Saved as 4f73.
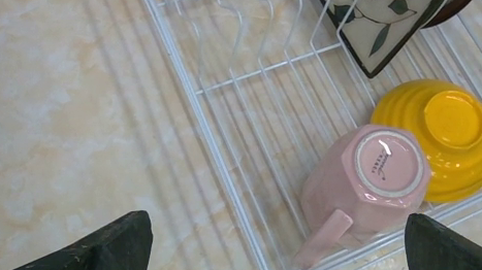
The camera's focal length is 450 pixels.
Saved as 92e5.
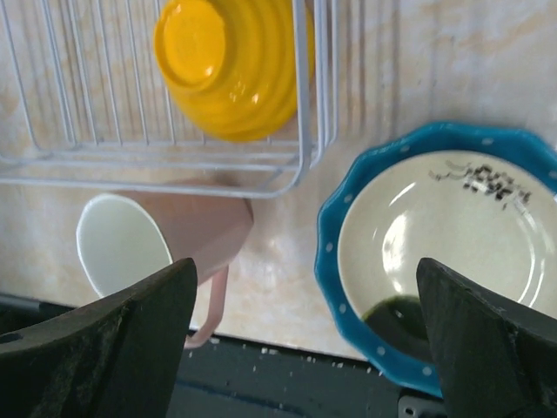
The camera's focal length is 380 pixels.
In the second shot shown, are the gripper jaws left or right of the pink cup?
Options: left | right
right
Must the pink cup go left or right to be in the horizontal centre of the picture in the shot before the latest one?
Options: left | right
left
